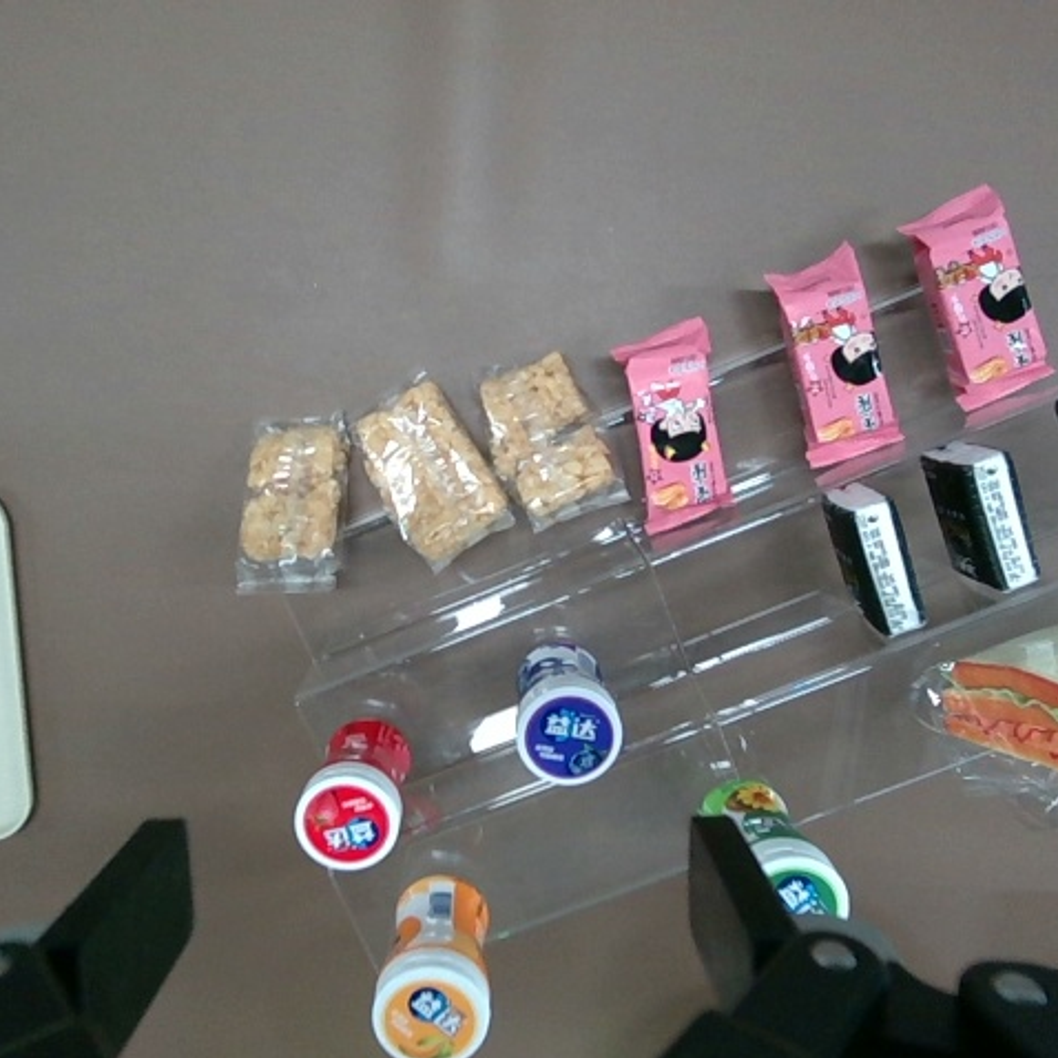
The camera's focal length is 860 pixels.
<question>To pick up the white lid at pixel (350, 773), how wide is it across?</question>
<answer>About 54 mm.</answer>
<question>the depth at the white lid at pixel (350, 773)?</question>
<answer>About 445 mm.</answer>
